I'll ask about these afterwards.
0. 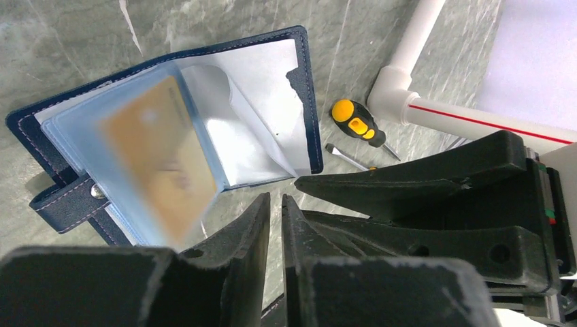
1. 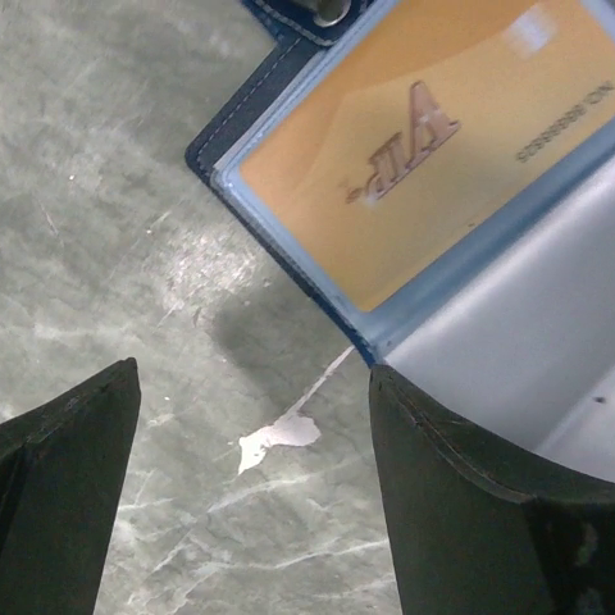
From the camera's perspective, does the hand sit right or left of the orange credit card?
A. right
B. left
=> B
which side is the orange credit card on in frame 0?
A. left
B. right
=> A
